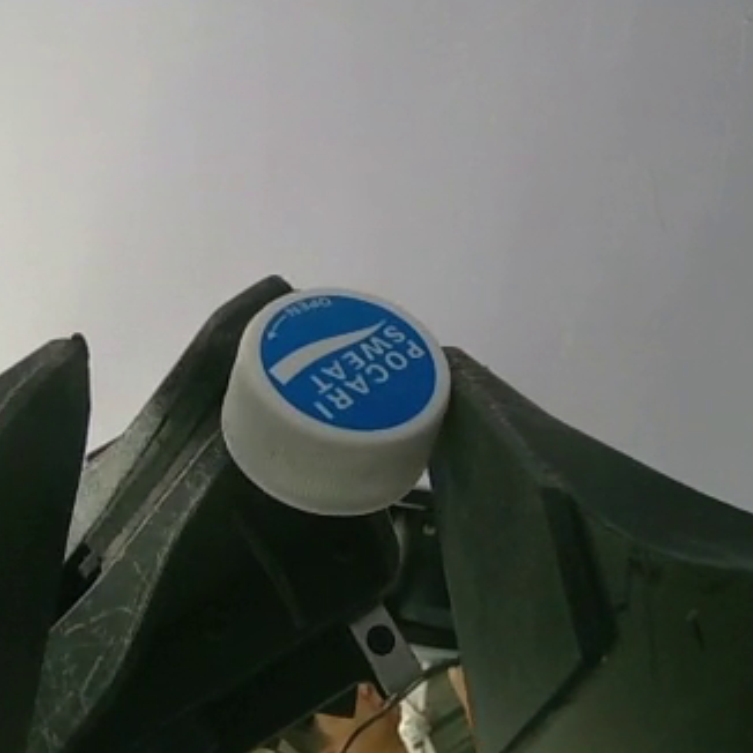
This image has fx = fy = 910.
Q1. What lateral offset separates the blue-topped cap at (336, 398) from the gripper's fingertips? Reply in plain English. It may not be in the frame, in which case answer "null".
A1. Should be 1.3 cm to the right.

